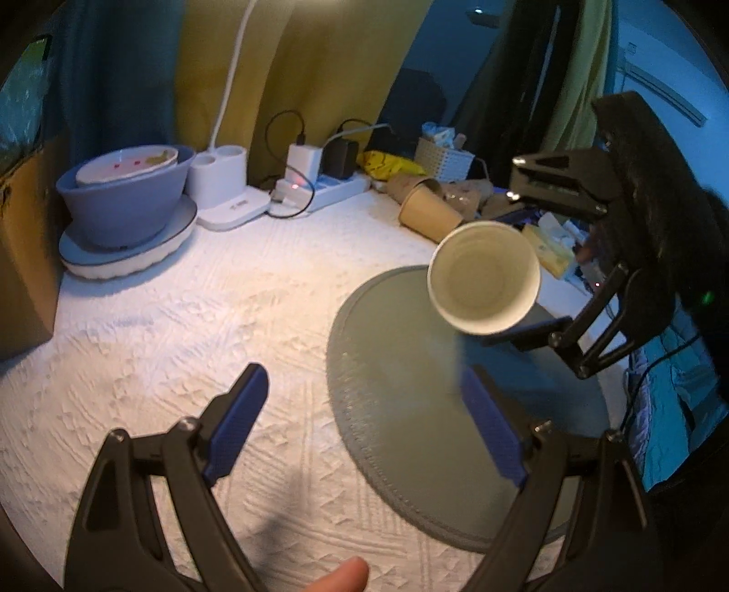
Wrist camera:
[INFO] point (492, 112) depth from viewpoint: 93.7 cm
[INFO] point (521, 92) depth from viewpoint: 77.4 cm
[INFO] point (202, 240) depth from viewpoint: 26.3 cm
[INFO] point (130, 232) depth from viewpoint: 18.8 cm
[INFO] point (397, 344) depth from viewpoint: 21.9 cm
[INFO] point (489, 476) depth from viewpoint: 14.1 cm
